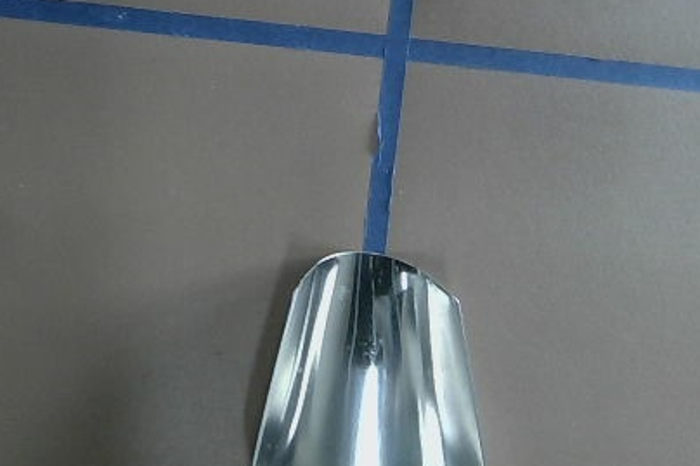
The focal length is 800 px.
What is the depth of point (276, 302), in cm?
34.7
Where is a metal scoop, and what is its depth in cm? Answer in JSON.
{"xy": [368, 423], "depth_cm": 32.7}
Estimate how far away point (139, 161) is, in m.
0.341
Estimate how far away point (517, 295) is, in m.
0.355
